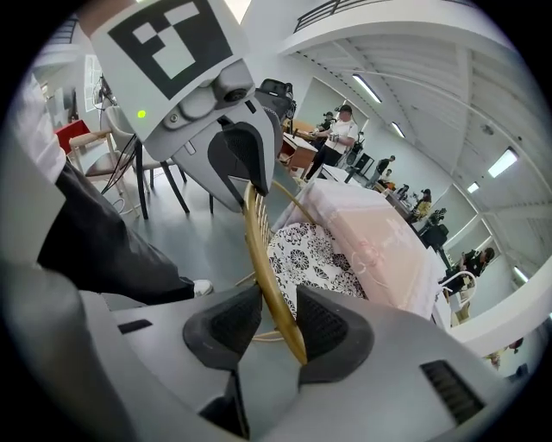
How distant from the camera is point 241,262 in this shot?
818 mm

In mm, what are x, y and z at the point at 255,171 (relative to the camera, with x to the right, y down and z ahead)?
(-26, -58, 145)

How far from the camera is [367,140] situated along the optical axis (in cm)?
437.0

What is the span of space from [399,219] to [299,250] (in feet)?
2.032

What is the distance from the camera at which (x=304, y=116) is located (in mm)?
3386

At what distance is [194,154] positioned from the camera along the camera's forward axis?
0.292 ft

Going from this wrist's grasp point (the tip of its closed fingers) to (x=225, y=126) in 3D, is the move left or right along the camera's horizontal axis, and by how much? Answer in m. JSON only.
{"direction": "left", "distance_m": 0.043}

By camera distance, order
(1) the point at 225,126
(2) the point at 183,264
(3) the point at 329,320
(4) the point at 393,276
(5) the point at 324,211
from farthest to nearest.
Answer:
1. (2) the point at 183,264
2. (5) the point at 324,211
3. (4) the point at 393,276
4. (1) the point at 225,126
5. (3) the point at 329,320

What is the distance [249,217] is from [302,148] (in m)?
2.108

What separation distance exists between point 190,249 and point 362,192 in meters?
1.061

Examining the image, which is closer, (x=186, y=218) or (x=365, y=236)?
(x=365, y=236)

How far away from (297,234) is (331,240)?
0.150m

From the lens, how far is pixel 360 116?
11.901 ft

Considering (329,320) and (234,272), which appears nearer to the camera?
(329,320)

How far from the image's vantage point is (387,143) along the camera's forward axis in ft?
12.481

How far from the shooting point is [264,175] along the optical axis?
147mm

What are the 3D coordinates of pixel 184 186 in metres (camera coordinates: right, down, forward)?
(-0.901, -0.335, 1.071)

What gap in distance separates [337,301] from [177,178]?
1.555m

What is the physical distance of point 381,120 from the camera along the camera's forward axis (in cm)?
358.2

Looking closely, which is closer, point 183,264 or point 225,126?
point 225,126

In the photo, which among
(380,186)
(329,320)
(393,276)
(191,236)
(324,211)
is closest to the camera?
(329,320)

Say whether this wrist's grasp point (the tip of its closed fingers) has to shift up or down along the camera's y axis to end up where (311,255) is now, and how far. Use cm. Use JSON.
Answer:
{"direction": "down", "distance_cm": 7.1}

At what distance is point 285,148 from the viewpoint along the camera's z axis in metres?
2.109

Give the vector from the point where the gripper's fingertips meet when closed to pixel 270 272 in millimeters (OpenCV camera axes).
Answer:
(0, -6, 7)

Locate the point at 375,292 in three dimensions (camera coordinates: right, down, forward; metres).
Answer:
(0.245, 0.179, 0.258)

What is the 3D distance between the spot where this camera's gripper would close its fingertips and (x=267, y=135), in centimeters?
14.5

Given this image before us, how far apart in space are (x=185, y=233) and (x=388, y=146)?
21.620 ft
